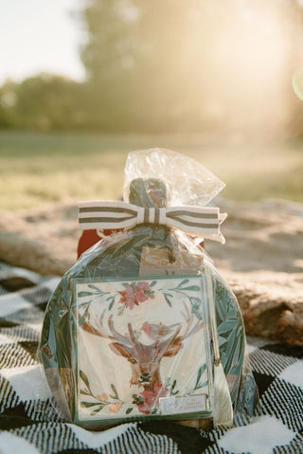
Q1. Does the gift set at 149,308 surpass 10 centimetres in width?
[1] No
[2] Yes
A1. 2

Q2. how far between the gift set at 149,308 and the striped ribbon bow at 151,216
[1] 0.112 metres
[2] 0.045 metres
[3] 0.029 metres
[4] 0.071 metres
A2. 1

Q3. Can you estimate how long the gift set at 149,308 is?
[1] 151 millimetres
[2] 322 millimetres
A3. 2

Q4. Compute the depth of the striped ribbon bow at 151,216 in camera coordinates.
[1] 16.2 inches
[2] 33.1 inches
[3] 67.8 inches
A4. 2

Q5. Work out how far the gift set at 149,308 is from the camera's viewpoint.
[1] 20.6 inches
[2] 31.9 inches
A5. 2

